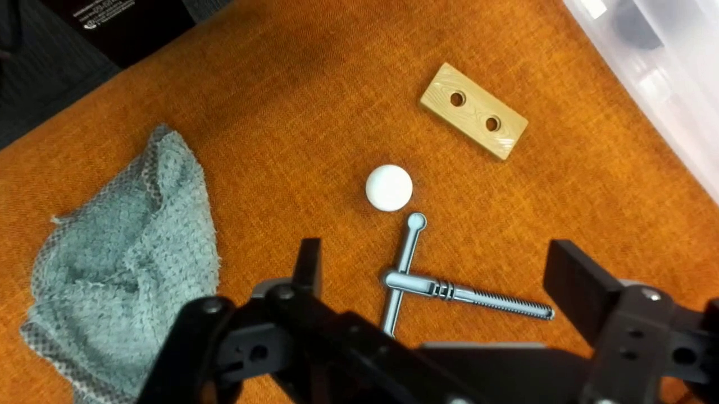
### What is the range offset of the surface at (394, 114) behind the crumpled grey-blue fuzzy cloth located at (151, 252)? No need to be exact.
approx. 5 cm

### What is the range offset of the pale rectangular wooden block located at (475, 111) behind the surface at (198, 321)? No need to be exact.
approx. 25 cm

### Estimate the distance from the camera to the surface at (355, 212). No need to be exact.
approx. 35 cm

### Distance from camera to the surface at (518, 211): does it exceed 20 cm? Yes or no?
yes

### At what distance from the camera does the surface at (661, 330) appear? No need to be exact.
approx. 9 cm

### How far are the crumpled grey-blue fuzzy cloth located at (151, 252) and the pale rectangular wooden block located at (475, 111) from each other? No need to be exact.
approx. 28 cm

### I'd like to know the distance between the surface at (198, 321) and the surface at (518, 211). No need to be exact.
approx. 32 cm

